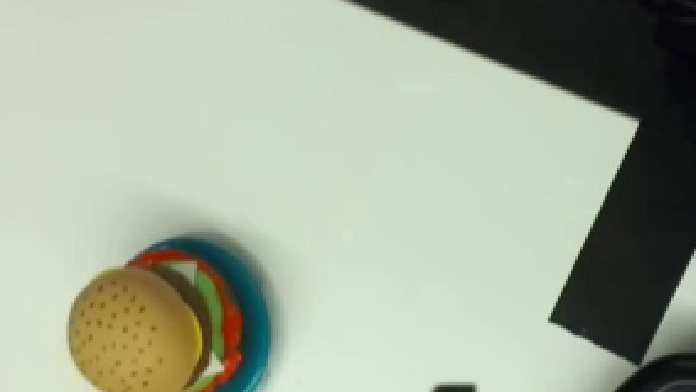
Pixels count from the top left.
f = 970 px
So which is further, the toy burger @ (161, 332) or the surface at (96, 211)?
The surface at (96, 211)
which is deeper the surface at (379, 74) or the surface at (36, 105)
The surface at (36, 105)
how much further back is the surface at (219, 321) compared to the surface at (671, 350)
About 7.6 cm
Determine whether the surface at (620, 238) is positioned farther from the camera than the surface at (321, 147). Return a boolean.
False
